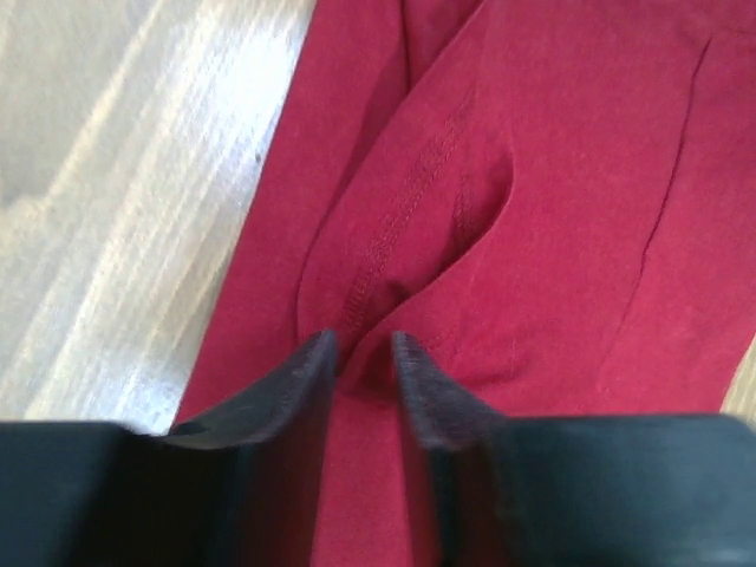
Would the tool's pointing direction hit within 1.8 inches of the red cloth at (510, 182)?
no
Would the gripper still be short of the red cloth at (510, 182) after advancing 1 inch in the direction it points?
yes
